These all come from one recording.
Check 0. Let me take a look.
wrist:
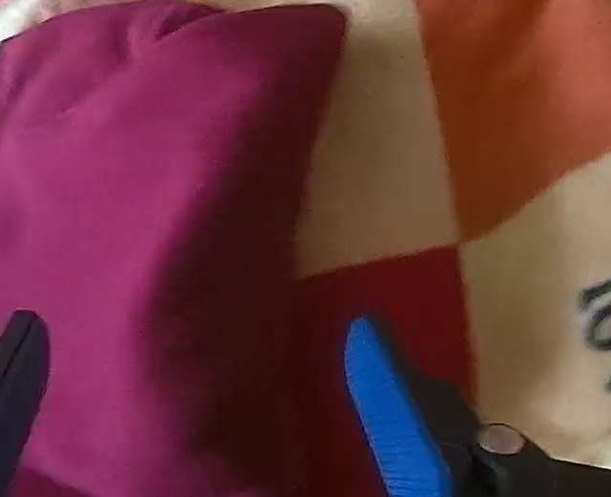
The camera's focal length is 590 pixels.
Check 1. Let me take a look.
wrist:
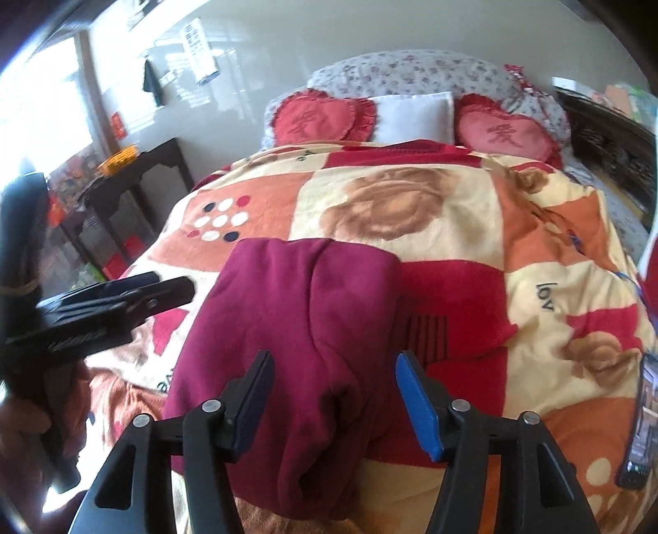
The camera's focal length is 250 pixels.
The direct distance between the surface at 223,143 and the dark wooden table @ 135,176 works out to 64.3 cm.
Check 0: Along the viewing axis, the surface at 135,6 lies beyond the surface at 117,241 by 4.1 cm.
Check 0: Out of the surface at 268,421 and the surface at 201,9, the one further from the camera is the surface at 201,9.
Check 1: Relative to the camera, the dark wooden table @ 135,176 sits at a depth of 115.6 cm.
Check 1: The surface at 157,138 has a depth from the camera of 136.1 cm.
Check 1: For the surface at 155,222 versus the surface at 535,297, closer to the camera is the surface at 535,297.
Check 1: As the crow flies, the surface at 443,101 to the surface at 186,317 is 98.1 cm.
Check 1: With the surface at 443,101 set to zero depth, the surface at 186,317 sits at -32.4 cm.
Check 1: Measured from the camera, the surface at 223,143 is 136.9 cm away.
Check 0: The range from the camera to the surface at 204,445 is 14.2 cm.
